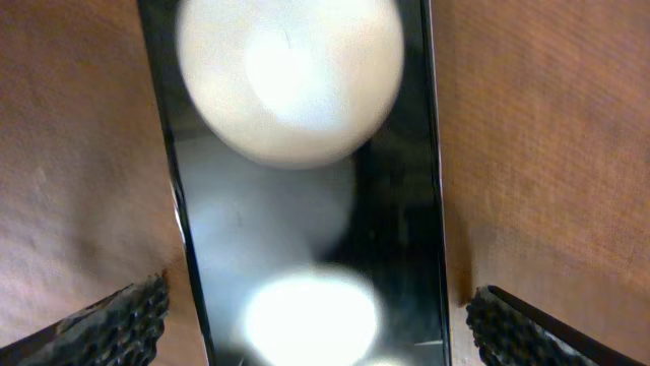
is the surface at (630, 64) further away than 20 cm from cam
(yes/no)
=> No.
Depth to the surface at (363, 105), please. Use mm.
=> 83 mm.
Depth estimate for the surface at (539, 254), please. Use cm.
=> 10.1 cm.
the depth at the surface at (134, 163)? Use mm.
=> 92 mm.
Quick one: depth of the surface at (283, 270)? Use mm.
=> 89 mm.
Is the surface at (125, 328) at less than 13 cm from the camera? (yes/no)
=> Yes.
